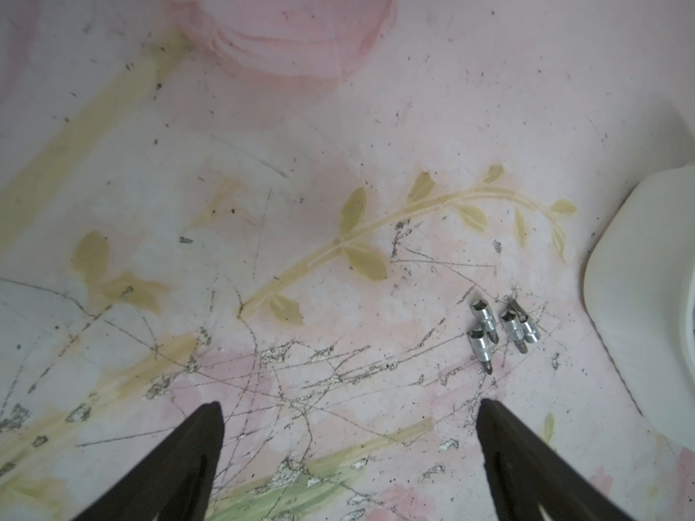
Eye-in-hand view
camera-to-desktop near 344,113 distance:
148 mm.
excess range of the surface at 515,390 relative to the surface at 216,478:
74 mm.
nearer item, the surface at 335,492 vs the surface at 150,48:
The surface at 150,48.
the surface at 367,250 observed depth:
161 mm.
